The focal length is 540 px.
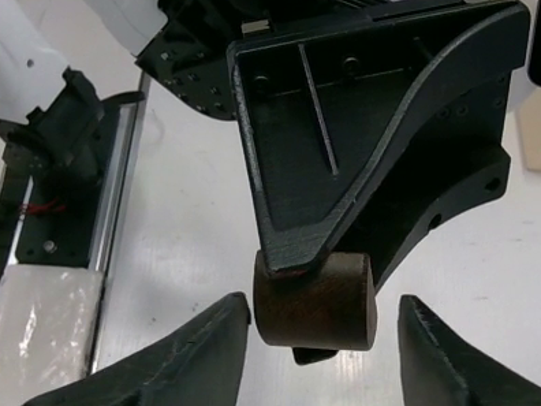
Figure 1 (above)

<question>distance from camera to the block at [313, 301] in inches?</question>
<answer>5.4</answer>
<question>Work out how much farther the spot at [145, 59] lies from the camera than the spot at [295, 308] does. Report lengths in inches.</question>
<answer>6.8</answer>
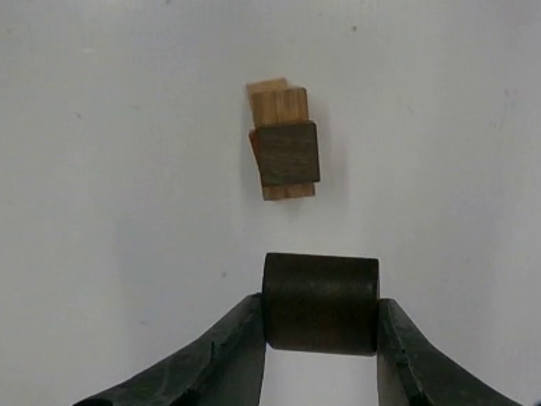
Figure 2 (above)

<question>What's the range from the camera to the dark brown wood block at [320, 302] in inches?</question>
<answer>5.4</answer>
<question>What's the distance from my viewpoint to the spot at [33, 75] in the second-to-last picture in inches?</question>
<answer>17.7</answer>
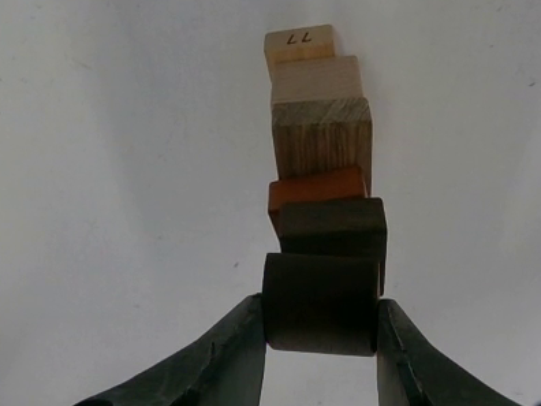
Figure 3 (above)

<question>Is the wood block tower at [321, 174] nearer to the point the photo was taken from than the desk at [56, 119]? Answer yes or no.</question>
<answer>Yes.</answer>
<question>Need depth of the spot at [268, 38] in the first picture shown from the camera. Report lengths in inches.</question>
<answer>7.1</answer>
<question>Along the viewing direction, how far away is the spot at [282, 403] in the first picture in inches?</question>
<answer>19.4</answer>
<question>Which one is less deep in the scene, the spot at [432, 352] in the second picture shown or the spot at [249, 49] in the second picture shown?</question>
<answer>spot at [432, 352] in the second picture shown</answer>
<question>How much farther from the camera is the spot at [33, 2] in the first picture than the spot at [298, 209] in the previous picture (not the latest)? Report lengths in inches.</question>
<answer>14.3</answer>
